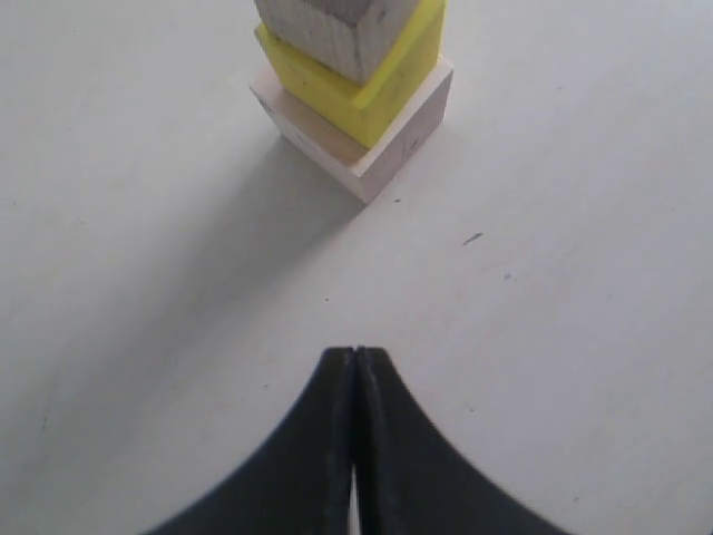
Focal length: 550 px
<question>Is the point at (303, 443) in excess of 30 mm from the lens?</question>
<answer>yes</answer>
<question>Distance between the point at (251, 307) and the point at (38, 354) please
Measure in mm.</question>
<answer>148</answer>
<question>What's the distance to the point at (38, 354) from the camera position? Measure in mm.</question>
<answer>373</answer>
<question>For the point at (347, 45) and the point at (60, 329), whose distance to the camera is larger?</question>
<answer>point at (60, 329)</answer>
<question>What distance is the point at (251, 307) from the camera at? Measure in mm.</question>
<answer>365</answer>
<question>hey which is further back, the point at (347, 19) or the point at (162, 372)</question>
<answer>point at (162, 372)</answer>
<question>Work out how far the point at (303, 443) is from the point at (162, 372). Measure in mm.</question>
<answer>315</answer>
